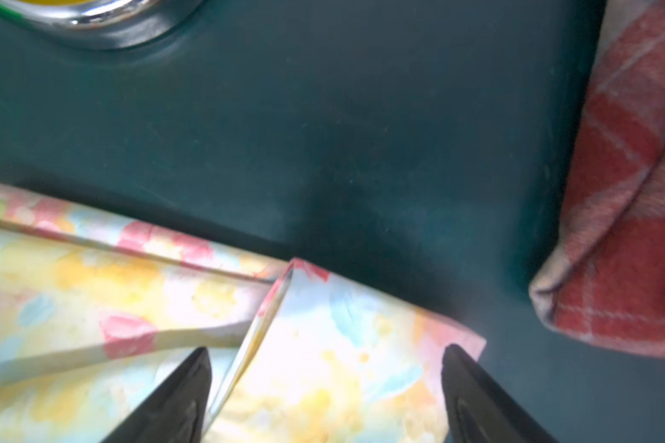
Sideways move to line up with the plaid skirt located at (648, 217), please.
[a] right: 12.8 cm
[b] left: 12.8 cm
a
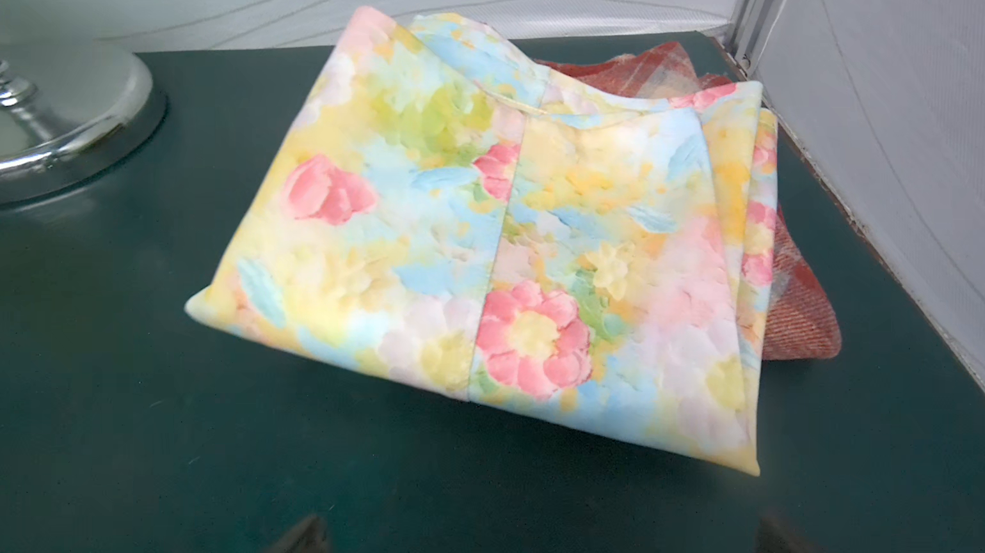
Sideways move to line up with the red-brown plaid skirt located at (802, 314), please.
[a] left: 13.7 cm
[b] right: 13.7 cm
b
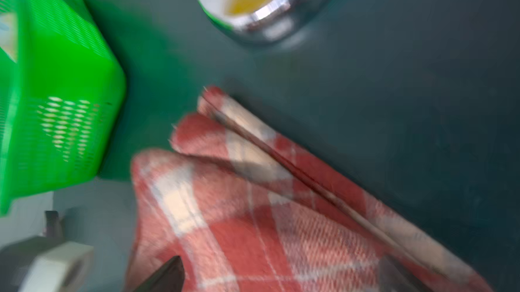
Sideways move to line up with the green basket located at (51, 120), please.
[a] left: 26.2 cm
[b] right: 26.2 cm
a
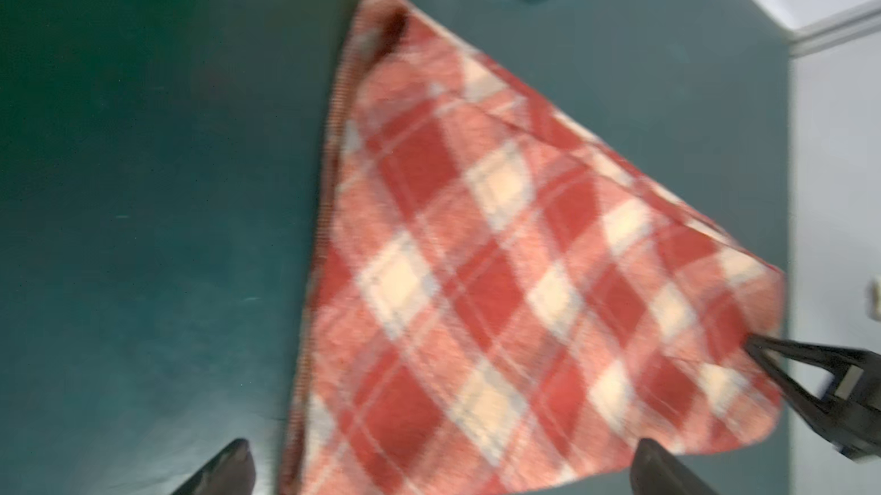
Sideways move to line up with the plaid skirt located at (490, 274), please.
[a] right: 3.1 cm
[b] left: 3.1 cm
a
